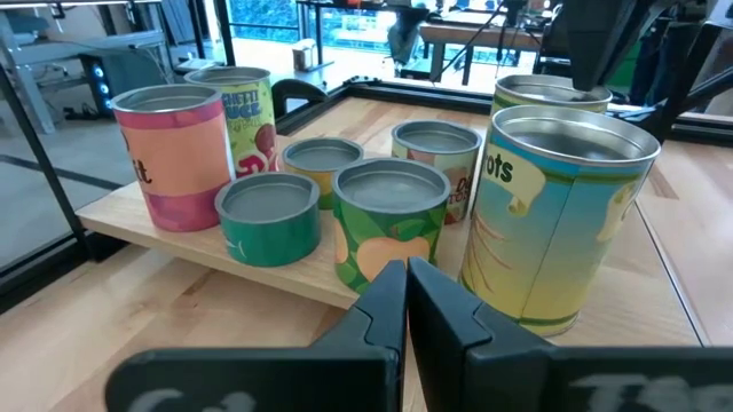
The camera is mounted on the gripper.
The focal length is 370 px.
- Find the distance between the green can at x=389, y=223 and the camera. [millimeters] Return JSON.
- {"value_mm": 181}
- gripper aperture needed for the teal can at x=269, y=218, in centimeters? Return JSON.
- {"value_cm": 5.8}
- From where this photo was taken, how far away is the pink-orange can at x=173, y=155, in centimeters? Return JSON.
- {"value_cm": 22.7}
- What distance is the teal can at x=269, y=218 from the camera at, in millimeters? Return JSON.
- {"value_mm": 229}
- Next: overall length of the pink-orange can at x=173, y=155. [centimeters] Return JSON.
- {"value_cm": 10.4}
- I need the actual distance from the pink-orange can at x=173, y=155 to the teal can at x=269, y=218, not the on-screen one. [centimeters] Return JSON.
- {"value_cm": 7.1}
